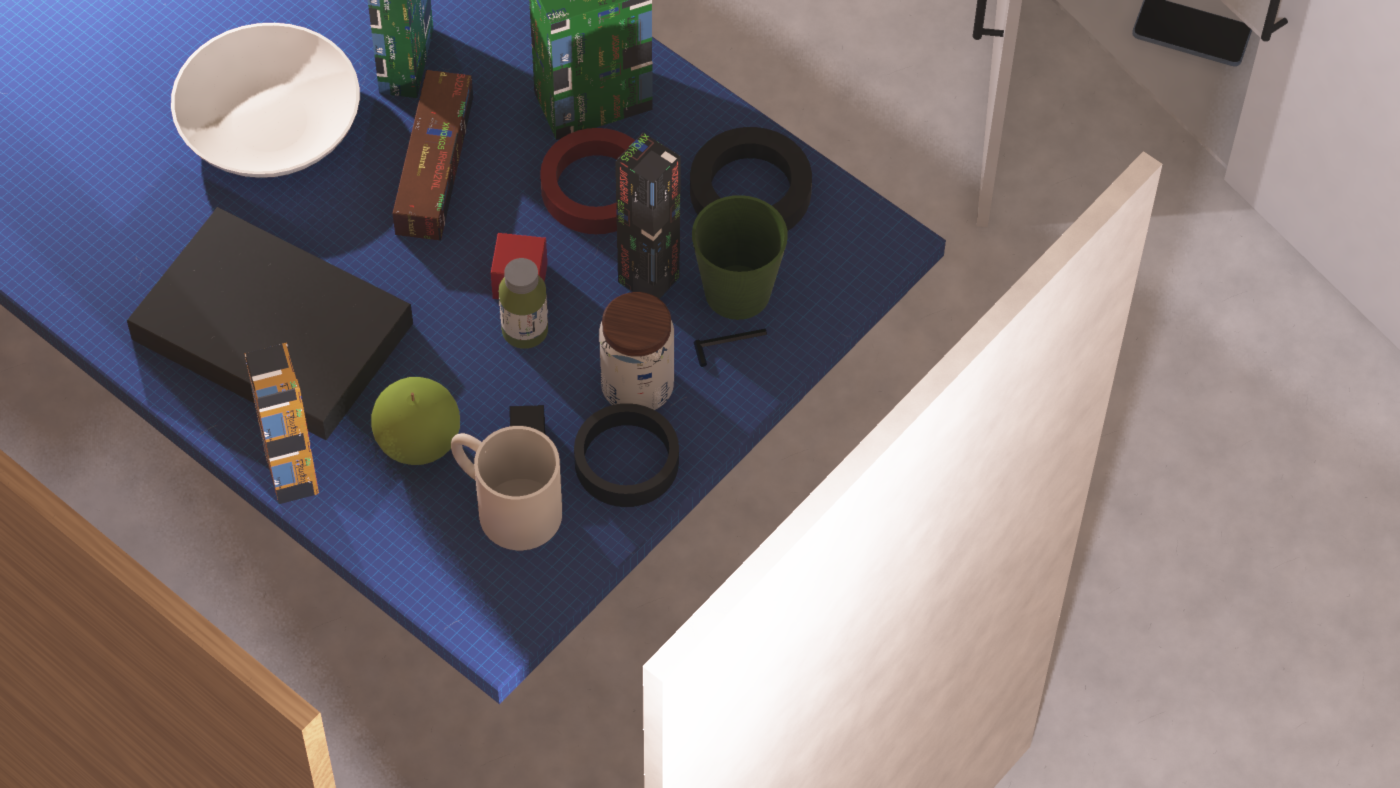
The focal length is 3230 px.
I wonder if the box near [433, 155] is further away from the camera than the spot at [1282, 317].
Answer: No.
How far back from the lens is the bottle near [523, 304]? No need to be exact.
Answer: 9 ft.
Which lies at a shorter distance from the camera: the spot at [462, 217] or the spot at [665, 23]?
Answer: The spot at [462, 217].
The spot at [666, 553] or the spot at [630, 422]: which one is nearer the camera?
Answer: The spot at [630, 422].
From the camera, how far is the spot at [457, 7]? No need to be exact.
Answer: 10 ft.
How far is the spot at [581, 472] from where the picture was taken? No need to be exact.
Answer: 9 ft.
